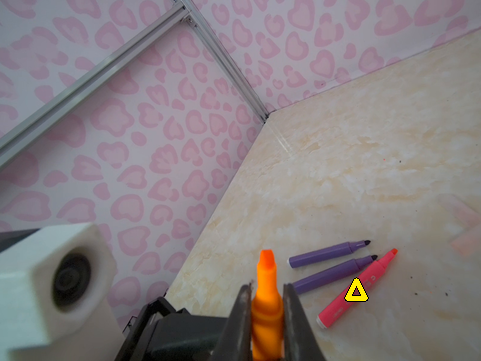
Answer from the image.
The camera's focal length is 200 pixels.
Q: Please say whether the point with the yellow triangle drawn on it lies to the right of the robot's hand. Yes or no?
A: Yes.
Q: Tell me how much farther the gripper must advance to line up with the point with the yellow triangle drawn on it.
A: That'd be 0.093 m.
